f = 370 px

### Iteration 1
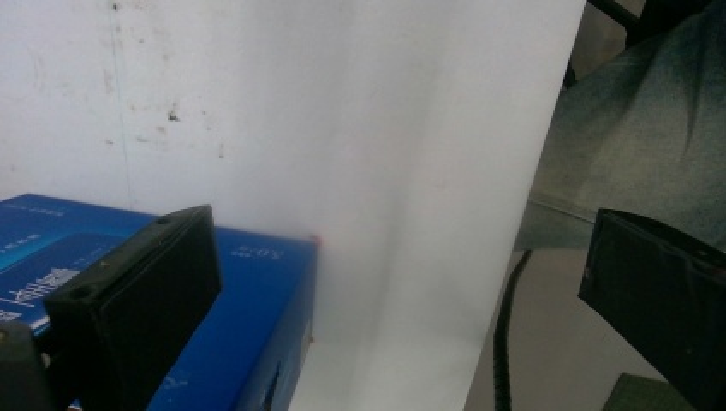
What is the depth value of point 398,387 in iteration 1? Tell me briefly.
0.320 metres.

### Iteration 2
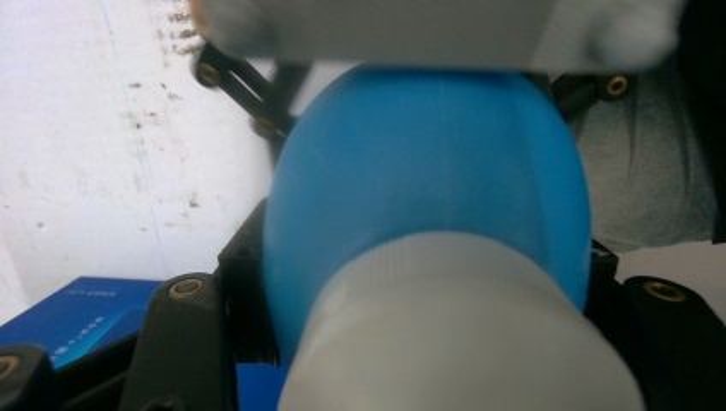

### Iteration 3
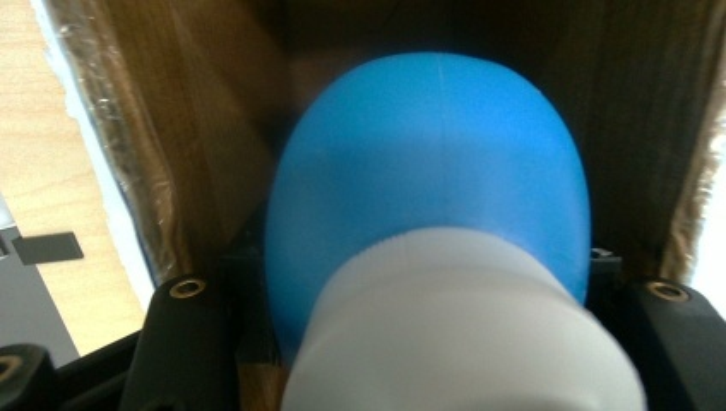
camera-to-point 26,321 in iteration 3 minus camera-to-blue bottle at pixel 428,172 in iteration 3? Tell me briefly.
Something like 0.218 metres.

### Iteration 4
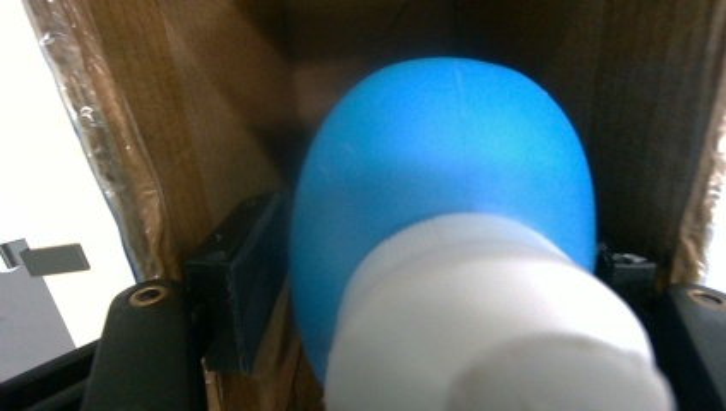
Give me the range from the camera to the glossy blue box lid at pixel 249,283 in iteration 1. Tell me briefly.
I'd estimate 0.225 metres.

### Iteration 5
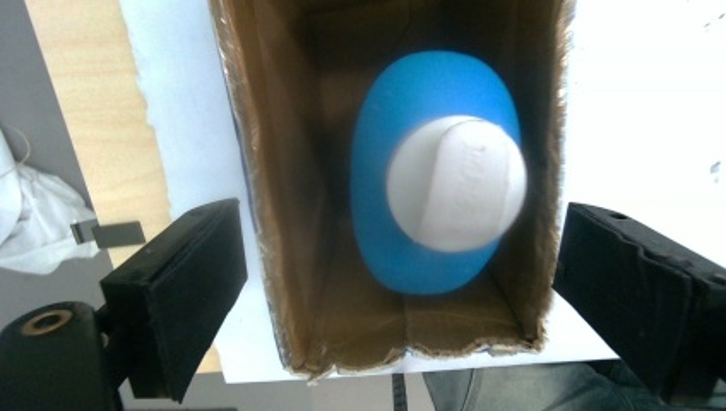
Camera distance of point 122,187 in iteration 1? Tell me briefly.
0.286 metres from the camera.
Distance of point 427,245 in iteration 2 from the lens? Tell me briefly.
0.067 metres from the camera.
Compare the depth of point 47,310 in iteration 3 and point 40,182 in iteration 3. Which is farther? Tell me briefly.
Point 47,310 in iteration 3 is further.
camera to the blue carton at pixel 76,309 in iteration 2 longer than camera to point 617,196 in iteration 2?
No
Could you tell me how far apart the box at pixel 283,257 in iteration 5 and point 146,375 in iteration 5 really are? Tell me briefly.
Around 0.066 metres, point to point.
